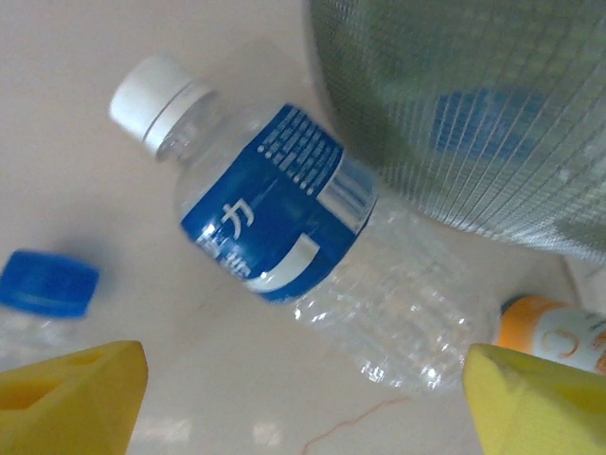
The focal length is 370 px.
If the image centre were the origin and the x-axis pointed left, would the blue cap at (41, 283)'s x value be negative or positive?
(A) positive
(B) negative
A
Turn the image upside down: which of the white cap at (158, 90) or the blue cap at (41, 283) would now appear lower?
(A) the white cap
(B) the blue cap
A
When handing tools across in bottom-to-top image order, which of the blue cap at (41, 283) or the white cap at (158, 90) passes over last?
(A) the white cap
(B) the blue cap
A
After a 90-degree counterclockwise rotation of the image, is the white cap at (158, 90) positioned below or above the blue cap at (41, 283)?
(A) above
(B) below
A
